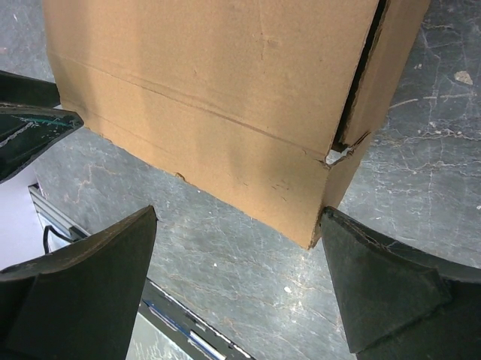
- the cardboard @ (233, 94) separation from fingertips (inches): 2.3
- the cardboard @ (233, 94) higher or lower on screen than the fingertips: higher
